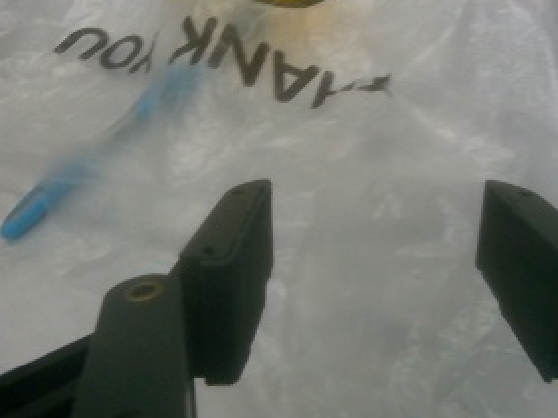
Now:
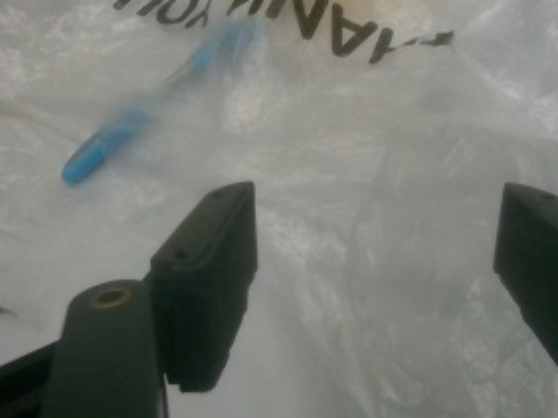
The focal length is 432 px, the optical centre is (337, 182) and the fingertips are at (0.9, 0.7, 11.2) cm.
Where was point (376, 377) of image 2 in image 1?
out of view
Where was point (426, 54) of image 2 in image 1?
[364, 99]
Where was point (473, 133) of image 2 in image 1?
[403, 186]
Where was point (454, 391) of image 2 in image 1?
out of view
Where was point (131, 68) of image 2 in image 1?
[73, 116]
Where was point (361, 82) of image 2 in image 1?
[303, 128]
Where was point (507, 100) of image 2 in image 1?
[442, 140]
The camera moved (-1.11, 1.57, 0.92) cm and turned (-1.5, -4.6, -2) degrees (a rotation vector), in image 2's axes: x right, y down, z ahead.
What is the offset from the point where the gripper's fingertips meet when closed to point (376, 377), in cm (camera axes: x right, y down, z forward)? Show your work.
Same point in image 1: out of view, so can't triangulate
Estimated depth ~ 14.8 cm
Right of the camera = (x - centre x) * depth / focal length = (376 - 337) * 14.8 / 432 = 1.3 cm
Down from the camera = (y - centre y) * depth / focal length = (377 - 182) * 14.8 / 432 = 6.7 cm
Offset = (right, down, depth) - fingertips = (1.3, 6.7, 14.8) - (0.9, 0.7, 11.2) = (0.4, 6.0, 3.6) cm
Between the fingers? no
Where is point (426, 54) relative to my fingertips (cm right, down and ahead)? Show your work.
Same point in image 1: (364, 99)
Lens distortion: small
Corrected for the turn = (364, 99) rotated by (1.5, 4.6, 2) degrees = (402, 88)
Parallax in y = 88 - 54 = 34 px
Pixels from centre = 88 - 182 = -94 px
Depth = (focal length * move down - pixels from centre * move ahead) / parallax = (432 * 1.57 - (-94) * 0.92) / 34 = (678.24 - (-86.48)) / 34 = 764.72 / 34 = 22.5 cm
Right of the camera = (x - centre x) * depth / focal length = (426 - 337) * 22.5 / 432 = 4.6 cm
Down from the camera = (y - centre y) * depth / focal length = (54 - 182) * 22.5 / 432 = -6.7 cm
Offset = (right, down, depth) - fingertips = (4.6, -6.7, 22.5) - (0.9, 0.7, 11.2) = (3.7, -7.4, 11.3) cm
Between the fingers? no
